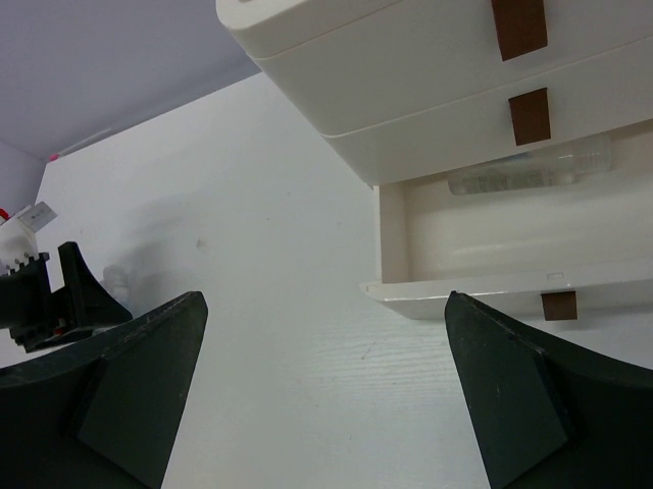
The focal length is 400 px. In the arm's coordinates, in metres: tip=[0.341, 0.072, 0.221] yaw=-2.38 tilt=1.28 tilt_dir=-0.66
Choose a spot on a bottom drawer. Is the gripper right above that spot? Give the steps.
Bottom drawer: at (504, 249)
Going straight down, the gripper lands at: (453, 358)
Error right in the picture ≈ 0.052 m
Error up in the picture ≈ 0.085 m
Picture right, in the arm's axes = (cos(yaw), sin(yaw)) = (cos(-2.38), sin(-2.38)) = (-0.724, -0.690)
Picture up, in the arm's axes = (-sin(yaw), cos(yaw)) = (0.690, -0.724)
Move = error right × picture right + error up × picture up = 0.052 × (-0.724, -0.690) + 0.085 × (0.690, -0.724) = (0.021, -0.097) m
New position = tip + move = (0.341, 0.072) + (0.021, -0.097) = (0.362, -0.025) m
Length of the move = √(0.021² + (-0.097)²) = 0.099 m
Lined up (within 0.02 m)? 0.099 ≥ 0.02, so no
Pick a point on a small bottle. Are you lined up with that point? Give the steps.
Small bottle: at (556, 165)
Going straight down, the gripper lands at: (453, 358)
Error right in the picture ≈ 0.103 m
Error up in the picture ≈ 0.143 m
Picture right, in the arm's axes = (cos(yaw), sin(yaw)) = (cos(-2.38), sin(-2.38)) = (-0.724, -0.690)
Picture up, in the arm's axes = (-sin(yaw), cos(yaw)) = (0.690, -0.724)
Move = error right × picture right + error up × picture up = 0.103 × (-0.724, -0.690) + 0.143 × (0.690, -0.724) = (0.024, -0.175) m
New position = tip + move = (0.341, 0.072) + (0.024, -0.175) = (0.365, -0.103) m
Length of the move = √(0.024² + (-0.175)²) = 0.177 m
Lined up (within 0.02 m)? 0.177 ≥ 0.02, so no
